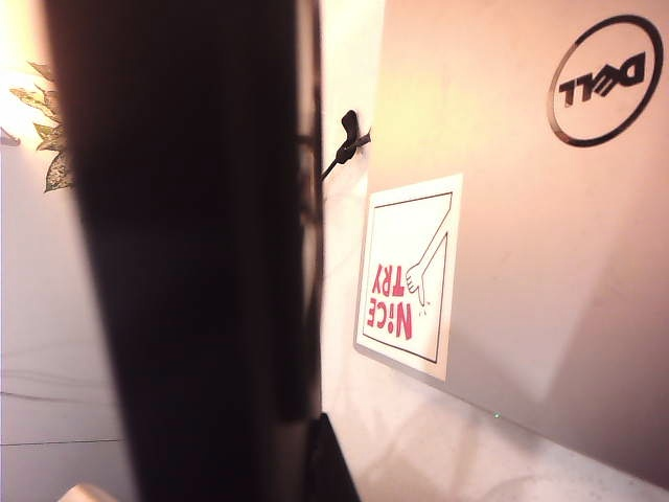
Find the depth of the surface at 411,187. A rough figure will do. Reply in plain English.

The camera depth at the surface at 411,187 is 10 in.

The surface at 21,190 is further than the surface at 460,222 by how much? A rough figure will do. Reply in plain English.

The camera's distance to the surface at 21,190 is greater than its distance to the surface at 460,222 by 27 in.

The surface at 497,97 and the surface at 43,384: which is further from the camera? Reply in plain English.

Of the surface at 497,97 and the surface at 43,384, the one farther from the camera is the surface at 43,384.

